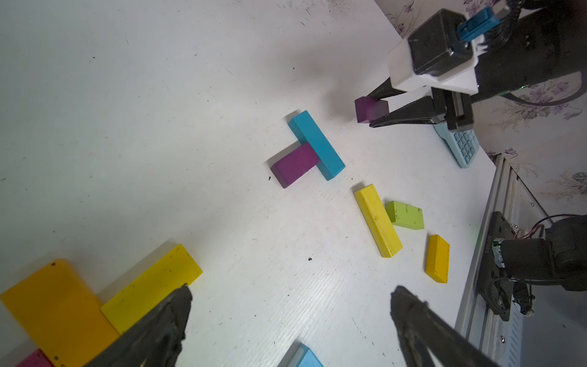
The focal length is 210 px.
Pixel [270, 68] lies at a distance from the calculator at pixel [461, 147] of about 42.5 cm.
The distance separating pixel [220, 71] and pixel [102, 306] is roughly 24.3 cm.
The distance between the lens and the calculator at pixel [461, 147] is 43.6 cm.
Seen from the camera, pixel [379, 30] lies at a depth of 48.0 cm.
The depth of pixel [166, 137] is 20.6 cm.
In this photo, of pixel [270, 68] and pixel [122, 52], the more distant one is pixel [270, 68].
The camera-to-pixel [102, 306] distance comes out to 14.0 cm.
